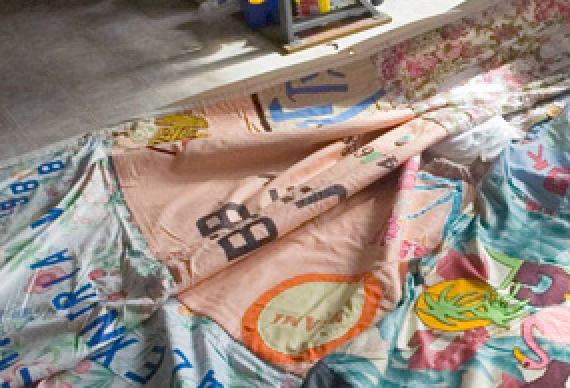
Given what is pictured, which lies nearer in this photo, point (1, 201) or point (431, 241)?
point (431, 241)

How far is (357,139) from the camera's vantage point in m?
2.88

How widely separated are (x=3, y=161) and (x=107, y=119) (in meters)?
0.42

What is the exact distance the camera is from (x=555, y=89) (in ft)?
9.82

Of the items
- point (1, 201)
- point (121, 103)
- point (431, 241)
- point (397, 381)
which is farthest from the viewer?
point (121, 103)

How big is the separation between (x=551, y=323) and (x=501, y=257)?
0.28m

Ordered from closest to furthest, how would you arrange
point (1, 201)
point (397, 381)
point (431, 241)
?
1. point (397, 381)
2. point (431, 241)
3. point (1, 201)

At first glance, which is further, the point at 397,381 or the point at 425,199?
the point at 425,199

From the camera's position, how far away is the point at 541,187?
2.57 m

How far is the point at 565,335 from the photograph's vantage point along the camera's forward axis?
210 cm

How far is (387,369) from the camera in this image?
2090 millimetres

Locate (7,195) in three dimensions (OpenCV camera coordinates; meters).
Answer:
(-0.80, 0.00, 2.97)

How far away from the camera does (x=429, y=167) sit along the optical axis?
109 inches

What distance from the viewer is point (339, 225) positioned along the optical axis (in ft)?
8.58

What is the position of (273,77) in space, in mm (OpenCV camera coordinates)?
(-35, -373, 3103)

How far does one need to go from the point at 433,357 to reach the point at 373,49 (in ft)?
4.16

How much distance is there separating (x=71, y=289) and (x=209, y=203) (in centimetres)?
45

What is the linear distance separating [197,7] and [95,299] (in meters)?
2.25

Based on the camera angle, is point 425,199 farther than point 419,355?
Yes

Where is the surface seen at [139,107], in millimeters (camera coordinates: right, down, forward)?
(-518, -318, 3602)

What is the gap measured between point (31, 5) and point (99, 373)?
9.29ft

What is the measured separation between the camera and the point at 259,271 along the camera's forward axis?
2489 millimetres

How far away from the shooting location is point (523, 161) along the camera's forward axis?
8.78ft
